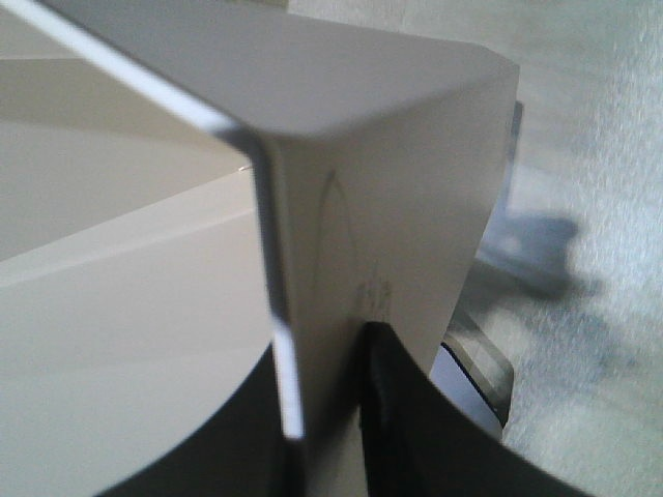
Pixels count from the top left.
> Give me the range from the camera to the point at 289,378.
3.5 in
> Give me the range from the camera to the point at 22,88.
13.7 in
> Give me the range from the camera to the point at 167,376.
11.1 in
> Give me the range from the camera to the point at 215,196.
20.0 in
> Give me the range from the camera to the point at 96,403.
10.6 in
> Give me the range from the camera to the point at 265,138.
2.8 in
